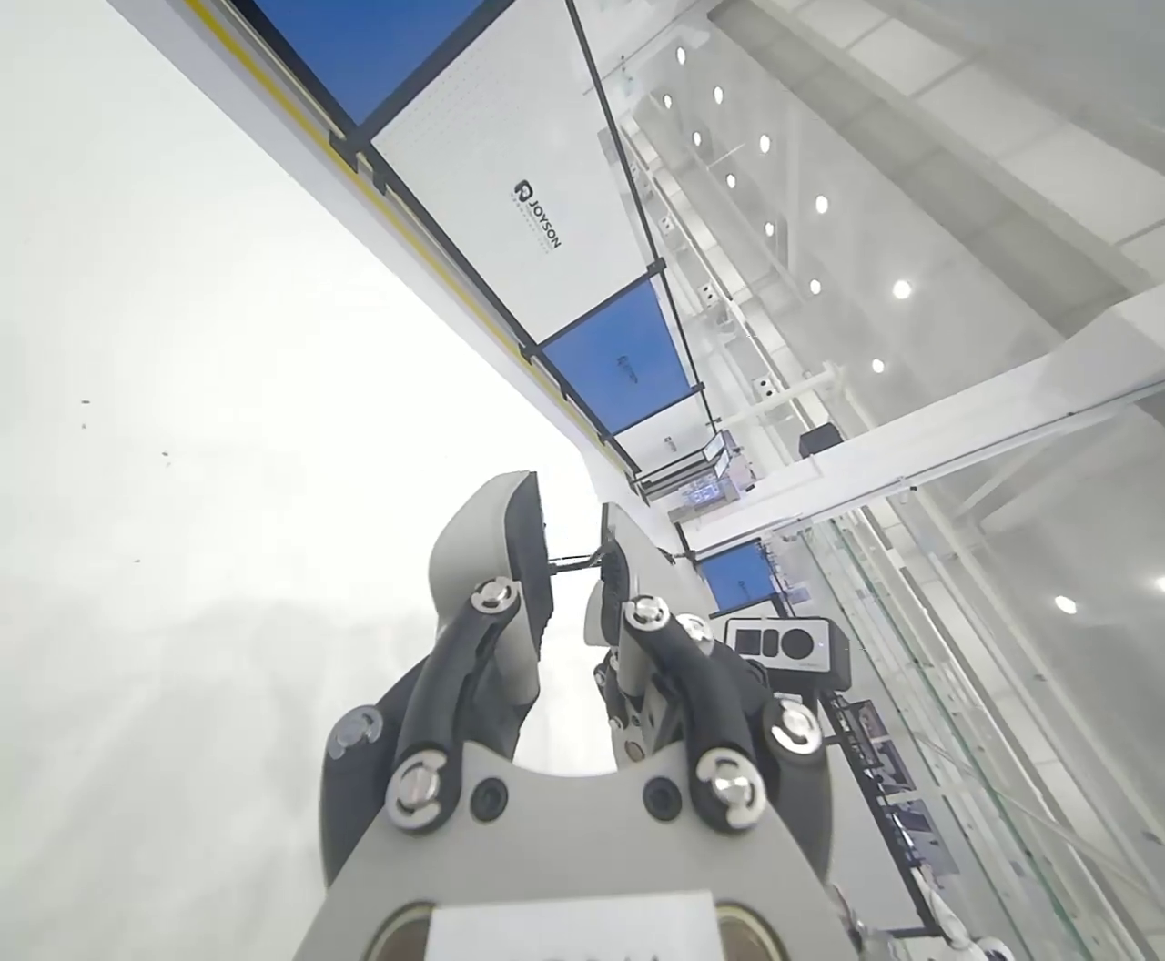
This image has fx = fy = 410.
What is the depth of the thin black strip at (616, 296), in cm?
241.0
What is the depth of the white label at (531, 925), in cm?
5.0
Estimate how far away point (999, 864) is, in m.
3.58
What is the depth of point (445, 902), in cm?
5.3
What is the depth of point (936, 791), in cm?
394.2
